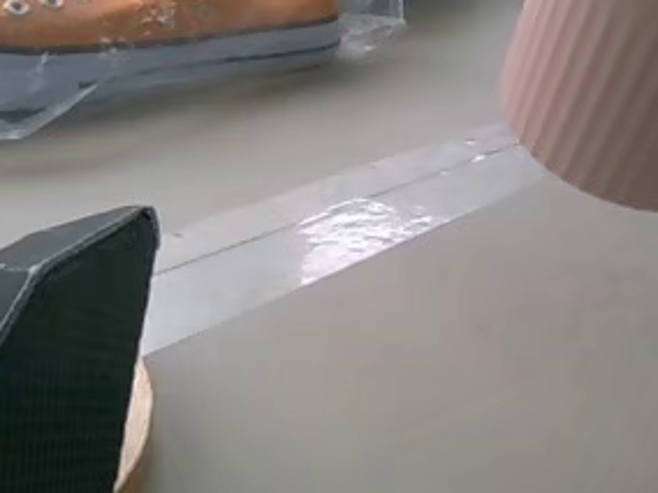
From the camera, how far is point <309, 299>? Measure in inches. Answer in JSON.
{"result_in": 12.7}
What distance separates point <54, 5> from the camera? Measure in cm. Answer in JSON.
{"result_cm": 41.7}
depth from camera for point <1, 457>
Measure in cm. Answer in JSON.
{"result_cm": 6.8}
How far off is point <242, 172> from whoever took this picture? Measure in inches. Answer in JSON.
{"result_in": 15.8}
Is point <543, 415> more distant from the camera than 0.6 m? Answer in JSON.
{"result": false}
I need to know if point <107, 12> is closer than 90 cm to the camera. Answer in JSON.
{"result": true}
